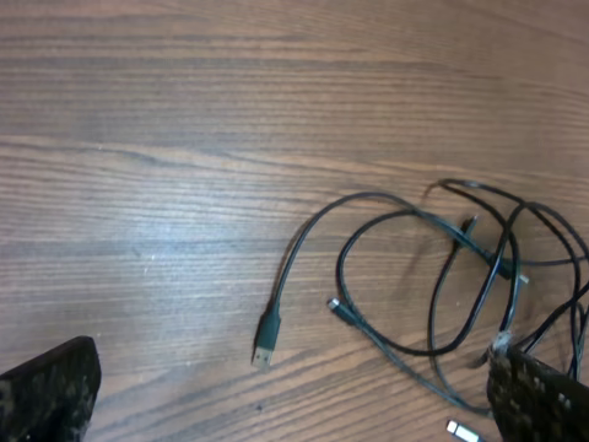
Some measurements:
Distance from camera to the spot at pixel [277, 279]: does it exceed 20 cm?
Yes
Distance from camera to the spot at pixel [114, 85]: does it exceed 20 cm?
Yes
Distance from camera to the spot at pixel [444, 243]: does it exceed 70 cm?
No
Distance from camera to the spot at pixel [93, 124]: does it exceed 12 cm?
Yes
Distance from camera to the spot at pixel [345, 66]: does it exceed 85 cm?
No
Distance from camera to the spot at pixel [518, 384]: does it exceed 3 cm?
Yes
